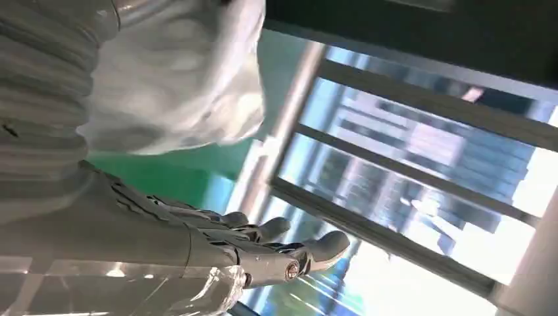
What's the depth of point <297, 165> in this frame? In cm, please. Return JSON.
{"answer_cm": 300.9}
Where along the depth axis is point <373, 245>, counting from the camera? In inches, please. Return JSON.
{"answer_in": 106.2}
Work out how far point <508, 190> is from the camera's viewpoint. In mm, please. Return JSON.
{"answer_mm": 2328}
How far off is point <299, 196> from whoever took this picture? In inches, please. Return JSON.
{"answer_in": 117.2}
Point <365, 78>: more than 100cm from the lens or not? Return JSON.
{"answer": true}
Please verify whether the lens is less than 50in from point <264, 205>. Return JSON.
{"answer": false}
